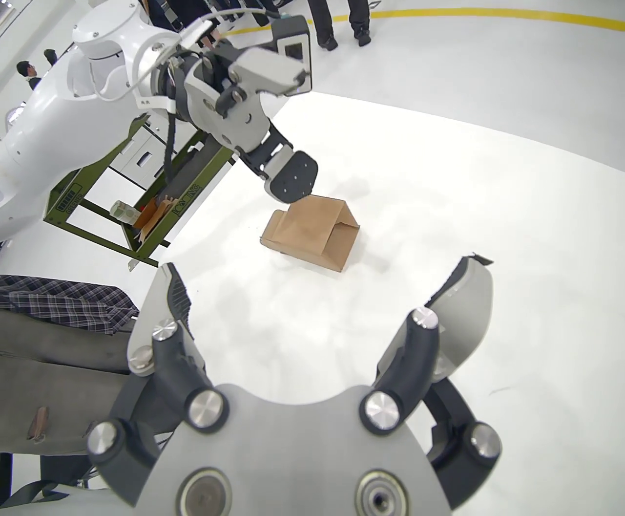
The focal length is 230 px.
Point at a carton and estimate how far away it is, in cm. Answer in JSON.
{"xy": [312, 229], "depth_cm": 31.2}
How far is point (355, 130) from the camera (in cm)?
45.4
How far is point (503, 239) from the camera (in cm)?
27.3
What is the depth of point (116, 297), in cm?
61.3
